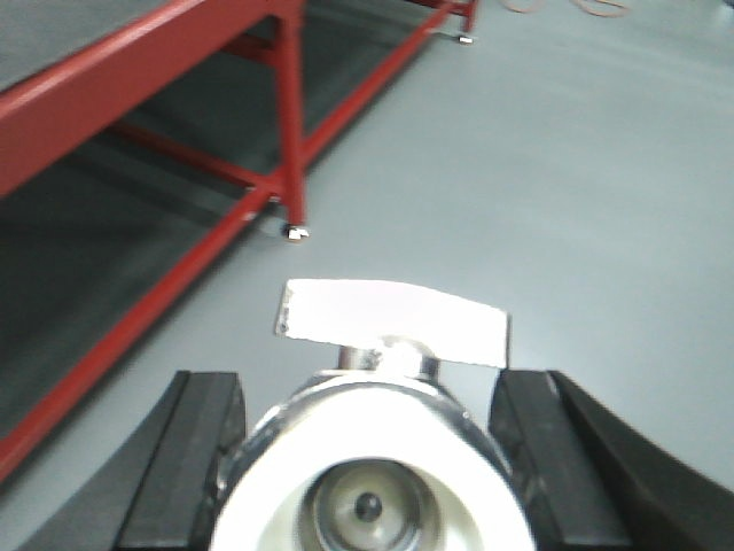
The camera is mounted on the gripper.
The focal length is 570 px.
how far away is the flat handle seen at 397,321 from the grey floor seen at 551,171 173 cm
Identify whichever of the grey floor seen at 551,171 and the flat handle seen at 397,321 lies farther from the camera. The grey floor
Depth reading at the spot at 341,39? 245 cm
Can you tell how far the spot at 101,256 is from the camera? 156 cm
Quick one: depth of the spot at 598,386? 129 cm
How far is the spot at 712,458 from me, looking through this camera? 118 cm
